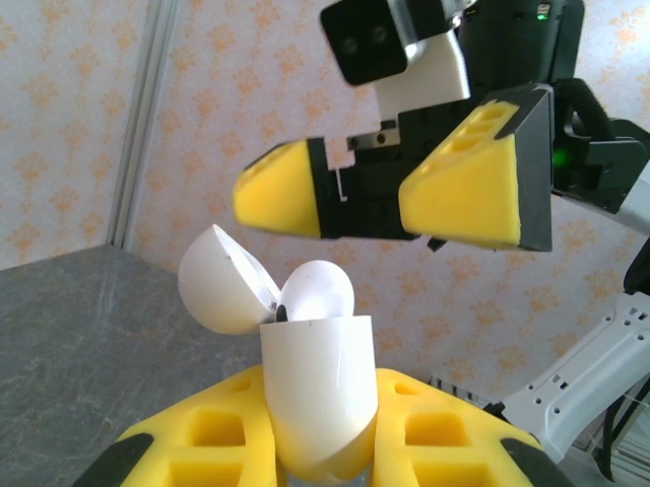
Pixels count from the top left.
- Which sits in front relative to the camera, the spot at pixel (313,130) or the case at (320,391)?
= case at (320,391)
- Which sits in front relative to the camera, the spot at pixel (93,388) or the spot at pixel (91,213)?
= spot at pixel (93,388)
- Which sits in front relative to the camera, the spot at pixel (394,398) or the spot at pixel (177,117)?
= spot at pixel (394,398)
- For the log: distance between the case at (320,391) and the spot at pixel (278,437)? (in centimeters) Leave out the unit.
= 1.1
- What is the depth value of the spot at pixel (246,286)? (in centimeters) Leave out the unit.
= 7.2
